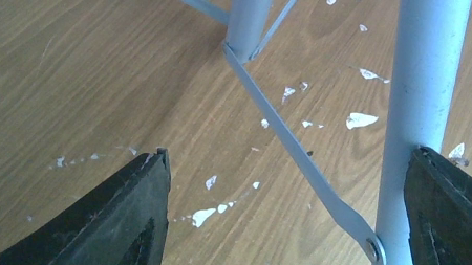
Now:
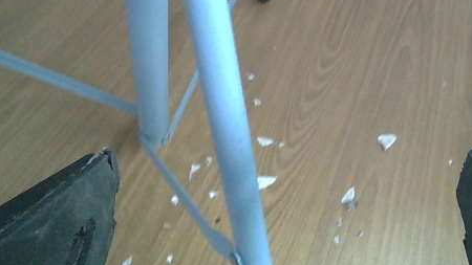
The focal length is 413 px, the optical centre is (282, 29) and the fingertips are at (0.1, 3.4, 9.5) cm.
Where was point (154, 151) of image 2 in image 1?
[243, 67]
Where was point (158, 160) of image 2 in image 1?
[248, 78]
